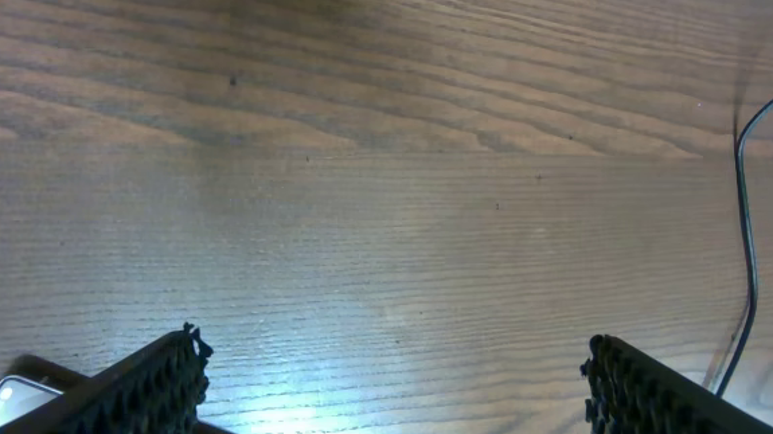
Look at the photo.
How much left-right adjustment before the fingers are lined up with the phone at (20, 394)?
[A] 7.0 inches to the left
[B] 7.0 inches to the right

[A]

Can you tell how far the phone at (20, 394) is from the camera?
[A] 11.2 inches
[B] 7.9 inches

[B]

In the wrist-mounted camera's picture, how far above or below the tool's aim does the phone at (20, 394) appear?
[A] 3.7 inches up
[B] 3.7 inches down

[B]

